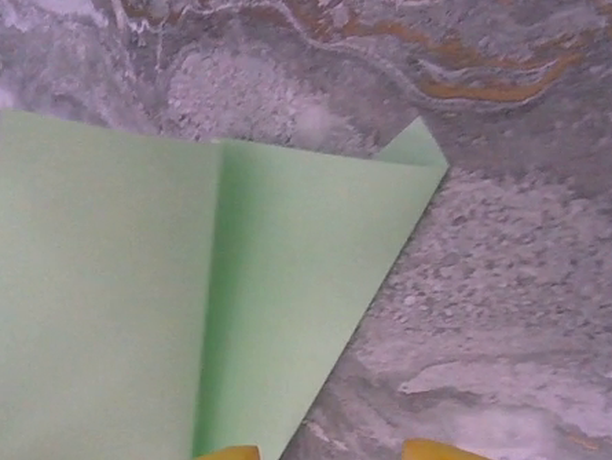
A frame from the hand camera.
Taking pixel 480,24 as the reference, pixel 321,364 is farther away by 0.037 meters.
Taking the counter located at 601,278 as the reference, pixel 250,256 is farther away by 0.063 meters.
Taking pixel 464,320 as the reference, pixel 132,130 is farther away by 0.079 meters.
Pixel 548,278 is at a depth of 0.112 meters.
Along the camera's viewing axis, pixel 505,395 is 0.119 meters out.
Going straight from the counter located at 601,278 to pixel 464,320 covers 0.032 meters.
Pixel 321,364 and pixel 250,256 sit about 0.040 meters from each other.
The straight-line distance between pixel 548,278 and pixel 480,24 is 0.057 meters.
